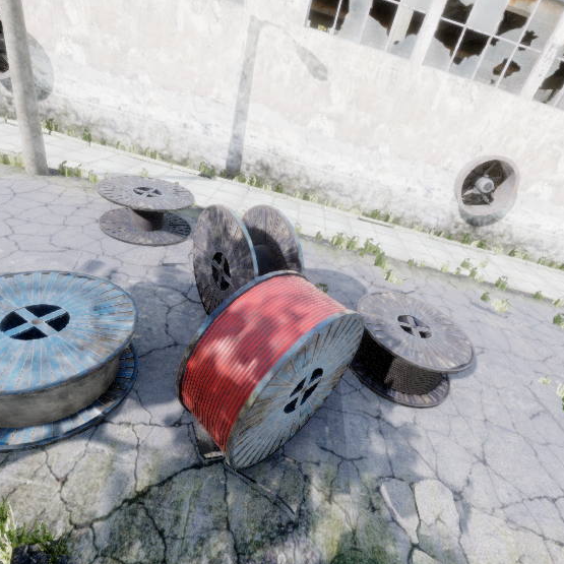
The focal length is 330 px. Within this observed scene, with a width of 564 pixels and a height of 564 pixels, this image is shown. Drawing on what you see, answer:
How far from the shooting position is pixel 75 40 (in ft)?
37.8

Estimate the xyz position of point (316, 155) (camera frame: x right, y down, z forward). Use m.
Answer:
(1.36, -4.85, 12.66)

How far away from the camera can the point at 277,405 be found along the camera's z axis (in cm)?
321

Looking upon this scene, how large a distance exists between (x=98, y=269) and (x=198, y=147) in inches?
325

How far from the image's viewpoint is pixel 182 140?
12813 millimetres

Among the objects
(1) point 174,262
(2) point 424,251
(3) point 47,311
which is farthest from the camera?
(2) point 424,251

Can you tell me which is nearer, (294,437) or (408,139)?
(294,437)

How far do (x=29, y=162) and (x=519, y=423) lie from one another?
41.8 ft

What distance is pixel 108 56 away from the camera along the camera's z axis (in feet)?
38.2

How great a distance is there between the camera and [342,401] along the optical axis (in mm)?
4924

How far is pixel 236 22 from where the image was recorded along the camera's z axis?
35.6ft

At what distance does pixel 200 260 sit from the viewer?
5.81 metres

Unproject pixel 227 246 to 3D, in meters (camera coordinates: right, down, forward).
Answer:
(-0.82, -0.53, 4.98)

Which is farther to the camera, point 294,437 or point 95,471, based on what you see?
point 294,437

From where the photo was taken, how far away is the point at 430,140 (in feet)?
39.5

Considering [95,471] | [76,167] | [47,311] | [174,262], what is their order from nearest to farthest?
[95,471]
[47,311]
[174,262]
[76,167]

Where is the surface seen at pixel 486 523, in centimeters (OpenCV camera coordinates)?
(248, 293, 376)

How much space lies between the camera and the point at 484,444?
15.8 ft

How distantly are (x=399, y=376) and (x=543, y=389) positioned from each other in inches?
141

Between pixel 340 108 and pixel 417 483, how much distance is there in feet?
38.6

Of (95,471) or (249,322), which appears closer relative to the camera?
(249,322)

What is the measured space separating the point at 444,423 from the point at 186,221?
7537 mm

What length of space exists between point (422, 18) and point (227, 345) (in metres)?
30.3
